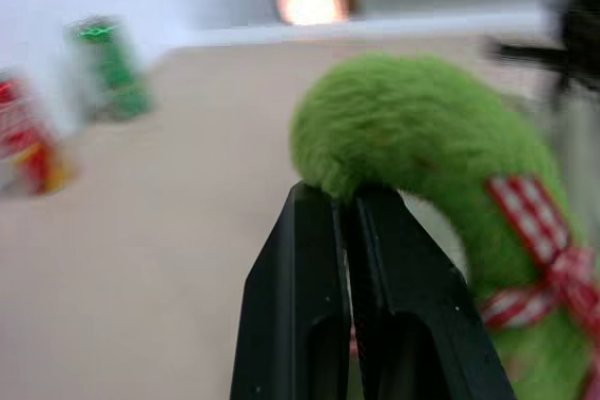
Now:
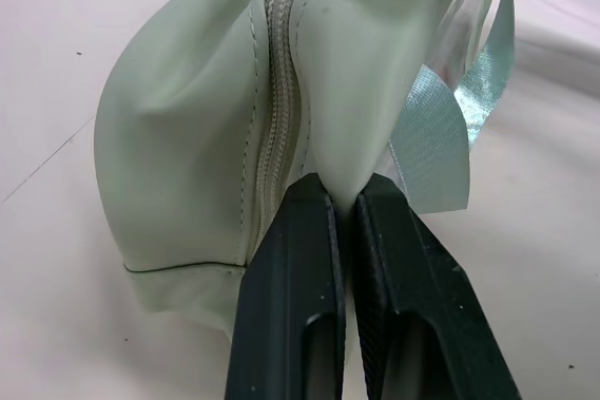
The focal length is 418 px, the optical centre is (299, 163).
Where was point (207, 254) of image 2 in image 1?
out of view
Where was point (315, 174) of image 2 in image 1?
moved
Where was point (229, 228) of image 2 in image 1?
out of view
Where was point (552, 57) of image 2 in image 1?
out of view
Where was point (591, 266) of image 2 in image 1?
out of view
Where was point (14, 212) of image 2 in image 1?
out of view
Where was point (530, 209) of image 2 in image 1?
out of view
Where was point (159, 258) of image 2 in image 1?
out of view
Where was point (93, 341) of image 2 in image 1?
out of view
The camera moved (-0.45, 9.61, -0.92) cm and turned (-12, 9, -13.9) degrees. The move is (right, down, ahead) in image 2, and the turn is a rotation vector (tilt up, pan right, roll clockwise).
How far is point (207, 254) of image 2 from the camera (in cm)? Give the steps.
In image 1: out of view, so can't triangulate
Estimated depth: about 12.6 cm
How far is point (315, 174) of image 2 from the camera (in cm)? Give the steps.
In image 1: it moved, so can't triangulate
Estimated depth: about 8.7 cm
